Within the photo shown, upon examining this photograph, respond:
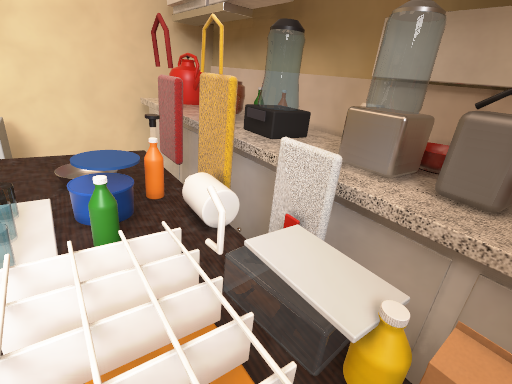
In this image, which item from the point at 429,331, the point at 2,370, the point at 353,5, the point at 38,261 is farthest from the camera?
the point at 353,5

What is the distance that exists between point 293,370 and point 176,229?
434mm

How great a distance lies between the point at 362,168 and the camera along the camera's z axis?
1.059 metres

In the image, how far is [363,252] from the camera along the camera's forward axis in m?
0.946

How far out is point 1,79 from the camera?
2.104 metres

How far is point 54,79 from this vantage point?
7.487ft

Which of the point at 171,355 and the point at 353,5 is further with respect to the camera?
the point at 353,5

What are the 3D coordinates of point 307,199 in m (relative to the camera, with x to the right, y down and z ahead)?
(0.153, 0.022, 0.838)

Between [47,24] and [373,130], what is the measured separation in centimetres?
253.0

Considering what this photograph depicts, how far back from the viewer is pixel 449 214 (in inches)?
29.66

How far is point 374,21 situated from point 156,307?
1748 mm

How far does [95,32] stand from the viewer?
232.5cm

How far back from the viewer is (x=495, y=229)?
0.694 m

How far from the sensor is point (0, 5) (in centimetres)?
196.6

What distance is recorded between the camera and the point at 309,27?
1.894 m

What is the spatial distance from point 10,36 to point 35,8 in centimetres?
27.4

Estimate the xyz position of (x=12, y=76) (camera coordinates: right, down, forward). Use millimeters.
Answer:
(-1839, -872, 2132)

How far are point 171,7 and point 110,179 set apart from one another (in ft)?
7.252

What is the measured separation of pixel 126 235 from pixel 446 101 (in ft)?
4.631

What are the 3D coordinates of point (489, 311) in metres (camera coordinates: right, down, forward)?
(0.564, 0.288, 0.681)

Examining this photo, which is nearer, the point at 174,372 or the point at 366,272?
the point at 174,372

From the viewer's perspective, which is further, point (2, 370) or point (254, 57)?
point (254, 57)

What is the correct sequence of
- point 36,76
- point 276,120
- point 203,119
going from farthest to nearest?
point 36,76 → point 276,120 → point 203,119
